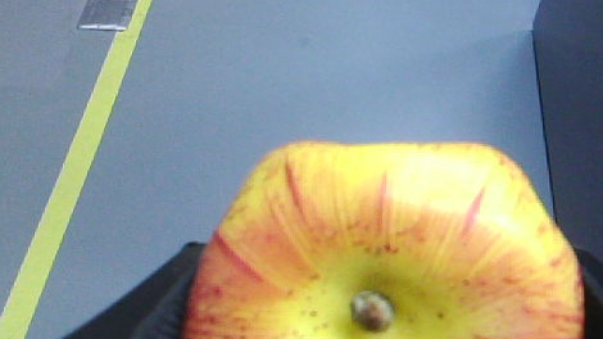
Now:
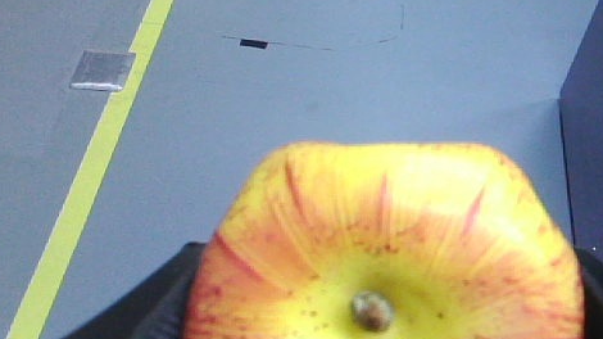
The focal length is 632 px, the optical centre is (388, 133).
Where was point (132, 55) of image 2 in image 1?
[135, 0]
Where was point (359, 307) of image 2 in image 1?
moved
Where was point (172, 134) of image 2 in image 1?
[175, 67]
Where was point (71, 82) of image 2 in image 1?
[78, 24]
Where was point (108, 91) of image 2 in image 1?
[113, 31]
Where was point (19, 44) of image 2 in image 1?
out of view
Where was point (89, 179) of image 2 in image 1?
[99, 107]
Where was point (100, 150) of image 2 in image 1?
[109, 83]
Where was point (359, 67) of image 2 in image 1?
[348, 7]
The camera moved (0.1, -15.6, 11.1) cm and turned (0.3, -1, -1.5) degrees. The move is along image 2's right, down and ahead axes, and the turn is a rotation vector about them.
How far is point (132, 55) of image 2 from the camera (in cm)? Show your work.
Match in image 1: (135, 0)
Lens distortion: small
With the camera's turn undone = (135, 0) rotated by (-0.3, 1, 1.5) degrees = (151, -2)
Disparity in y = -2 - 55 = -57 px
Pixels from centre = -2 - 133 = -135 px
Depth = (focal length * move down - pixels from centre * move ahead) / disparity = (632 * (-15.6) - (-135) * 11.1) / (-57) = (-9859.2 - (-1498.5)) / (-57) = -8360.7 / (-57) = 146.7 cm
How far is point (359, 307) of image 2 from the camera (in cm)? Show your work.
Match in image 1: it moved, so can't triangulate
Depth ~ 10.2 cm
